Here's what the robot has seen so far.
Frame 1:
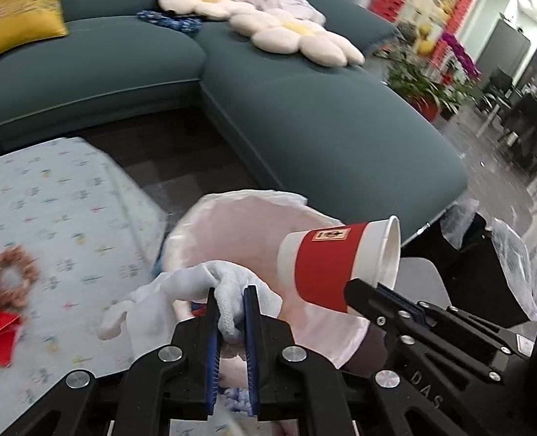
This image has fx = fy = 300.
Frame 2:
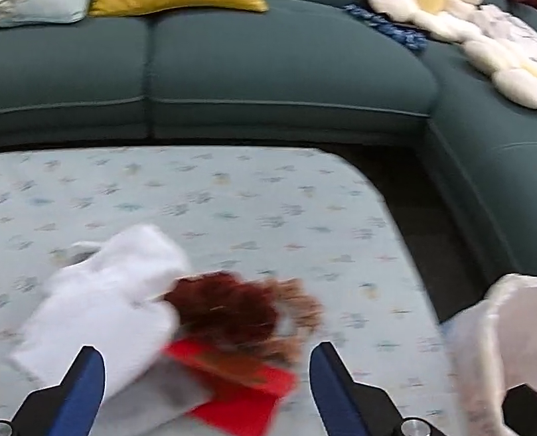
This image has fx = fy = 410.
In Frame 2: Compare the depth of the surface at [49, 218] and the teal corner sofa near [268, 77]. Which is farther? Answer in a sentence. For the surface at [49, 218] versus the teal corner sofa near [268, 77], the deeper object is the teal corner sofa near [268, 77].
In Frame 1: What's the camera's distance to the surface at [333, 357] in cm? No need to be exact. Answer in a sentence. The z-distance from the camera to the surface at [333, 357] is 29 cm.
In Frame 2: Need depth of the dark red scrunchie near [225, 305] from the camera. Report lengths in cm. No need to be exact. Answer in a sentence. The scene depth at the dark red scrunchie near [225, 305] is 28 cm.
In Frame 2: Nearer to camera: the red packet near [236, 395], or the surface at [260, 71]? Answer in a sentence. Of the red packet near [236, 395] and the surface at [260, 71], the camera is closer to the red packet near [236, 395].
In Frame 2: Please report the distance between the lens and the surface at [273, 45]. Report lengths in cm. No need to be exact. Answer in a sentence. The surface at [273, 45] appears at a camera distance of 84 cm.
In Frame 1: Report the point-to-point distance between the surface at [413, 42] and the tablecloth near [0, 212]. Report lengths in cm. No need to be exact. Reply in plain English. Straight-line distance, the surface at [413, 42] to the tablecloth near [0, 212]: 259 cm.
